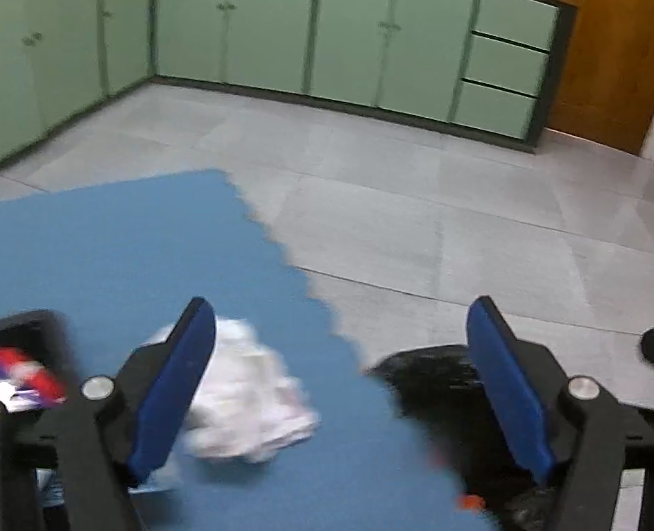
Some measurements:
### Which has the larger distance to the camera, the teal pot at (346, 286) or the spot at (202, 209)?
No teal pot visible

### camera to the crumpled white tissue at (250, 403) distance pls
21.3 cm

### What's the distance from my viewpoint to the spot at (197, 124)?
180.3 cm

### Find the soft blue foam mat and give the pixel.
(76, 271)

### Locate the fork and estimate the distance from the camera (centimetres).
No fork visible

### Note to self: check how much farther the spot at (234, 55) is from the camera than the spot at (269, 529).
179.1 cm

